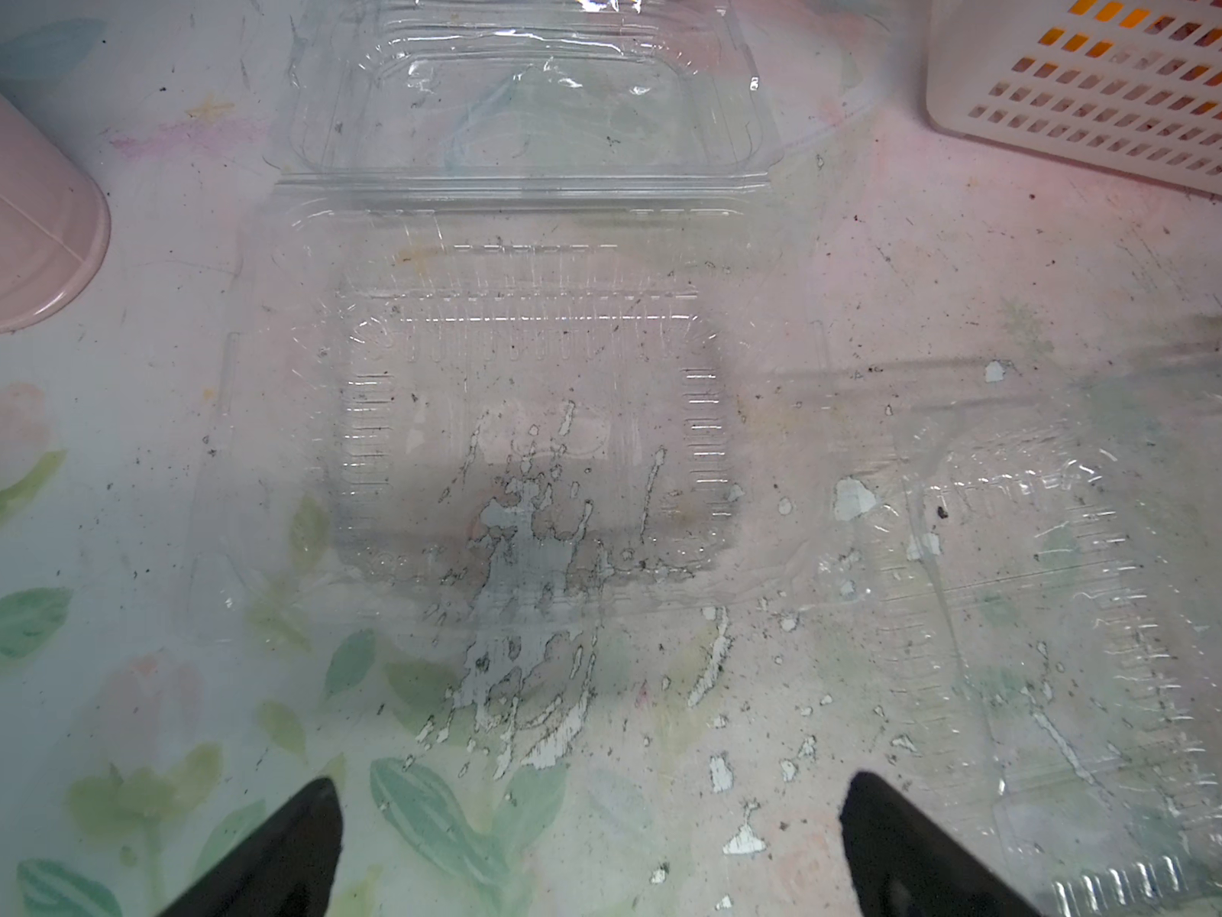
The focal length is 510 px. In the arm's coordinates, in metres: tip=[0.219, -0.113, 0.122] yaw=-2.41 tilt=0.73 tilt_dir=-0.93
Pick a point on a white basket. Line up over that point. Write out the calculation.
White basket: pixel (1191, 93)
Spot straight below the gripper: (568, 701)
Offset right in the picture ≈ 0.277 m
Offset up in the picture ≈ 0.246 m
Picture right, in the arm's axes = (cos(yaw), sin(yaw)) = (cos(-2.41), sin(-2.41)) = (-0.744, -0.668)
Picture up, in the arm's axes = (-sin(yaw), cos(yaw)) = (0.668, -0.744)
Move = offset right × picture right + offset up × picture up = 0.277 × (-0.744, -0.668) + 0.246 × (0.668, -0.744) = (-0.042, -0.368) m
Goal = tip + move = (0.219, -0.113) + (-0.042, -0.368) = (0.177, -0.481) m
Length of the move = √((-0.042)² + (-0.368)²) = 0.370 m
Already lined up (within 0.02 m)? 0.370 ≥ 0.02, so no
